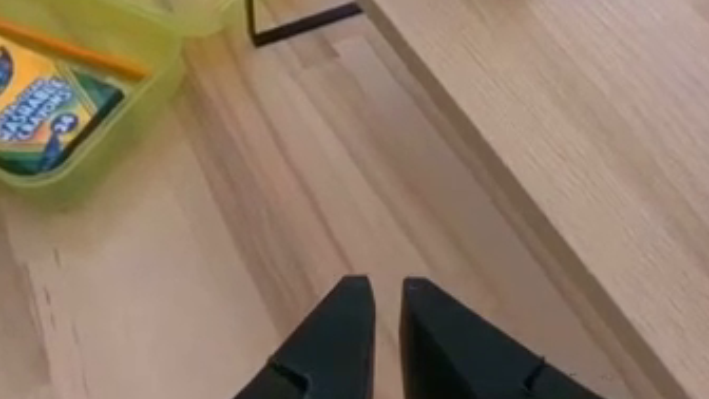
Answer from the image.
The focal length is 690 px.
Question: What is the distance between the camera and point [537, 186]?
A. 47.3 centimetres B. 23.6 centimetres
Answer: B. 23.6 centimetres

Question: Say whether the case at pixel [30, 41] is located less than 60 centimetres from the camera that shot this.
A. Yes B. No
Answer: A. Yes

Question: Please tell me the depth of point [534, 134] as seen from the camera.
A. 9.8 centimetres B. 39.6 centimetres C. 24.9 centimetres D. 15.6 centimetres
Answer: C. 24.9 centimetres

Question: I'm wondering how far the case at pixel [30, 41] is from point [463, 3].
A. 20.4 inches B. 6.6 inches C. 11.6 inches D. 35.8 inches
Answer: C. 11.6 inches

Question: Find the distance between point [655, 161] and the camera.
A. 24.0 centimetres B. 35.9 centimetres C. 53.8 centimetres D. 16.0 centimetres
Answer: A. 24.0 centimetres

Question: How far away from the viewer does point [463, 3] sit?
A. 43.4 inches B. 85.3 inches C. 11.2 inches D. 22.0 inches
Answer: C. 11.2 inches

